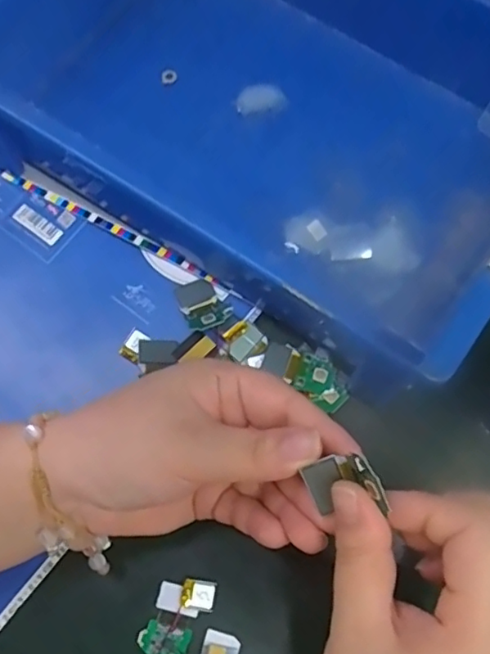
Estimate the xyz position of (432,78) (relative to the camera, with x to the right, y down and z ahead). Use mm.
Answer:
(113, -144, 392)

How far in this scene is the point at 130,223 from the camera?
35.5 cm

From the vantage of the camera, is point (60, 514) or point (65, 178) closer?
point (60, 514)

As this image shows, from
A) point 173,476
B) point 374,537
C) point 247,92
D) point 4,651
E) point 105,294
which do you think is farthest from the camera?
point 247,92

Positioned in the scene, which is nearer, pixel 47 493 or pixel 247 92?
pixel 47 493

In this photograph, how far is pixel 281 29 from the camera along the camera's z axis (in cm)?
40.9

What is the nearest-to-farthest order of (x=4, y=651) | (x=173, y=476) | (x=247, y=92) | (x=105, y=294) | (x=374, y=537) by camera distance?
(x=374, y=537), (x=173, y=476), (x=4, y=651), (x=105, y=294), (x=247, y=92)

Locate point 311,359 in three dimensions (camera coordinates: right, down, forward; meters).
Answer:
(0.035, 0.021, 0.313)

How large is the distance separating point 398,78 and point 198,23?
0.430 feet

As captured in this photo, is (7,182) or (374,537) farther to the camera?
(7,182)

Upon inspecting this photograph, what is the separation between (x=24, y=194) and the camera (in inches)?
14.58

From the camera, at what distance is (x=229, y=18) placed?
40.8cm

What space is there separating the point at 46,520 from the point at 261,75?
11.45 inches

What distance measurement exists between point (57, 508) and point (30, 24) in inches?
10.73

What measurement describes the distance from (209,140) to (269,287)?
0.10 m

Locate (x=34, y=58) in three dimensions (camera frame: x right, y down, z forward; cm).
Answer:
(-12.3, -14.9, 37.3)

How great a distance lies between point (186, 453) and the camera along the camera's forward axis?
21.5 centimetres

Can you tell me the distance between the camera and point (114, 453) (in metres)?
0.23

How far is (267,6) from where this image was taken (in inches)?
16.44

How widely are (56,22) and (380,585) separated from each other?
0.35 m

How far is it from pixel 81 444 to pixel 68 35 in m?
0.27

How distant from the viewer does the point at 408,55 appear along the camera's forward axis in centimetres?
39.5

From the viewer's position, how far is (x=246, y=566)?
0.924ft
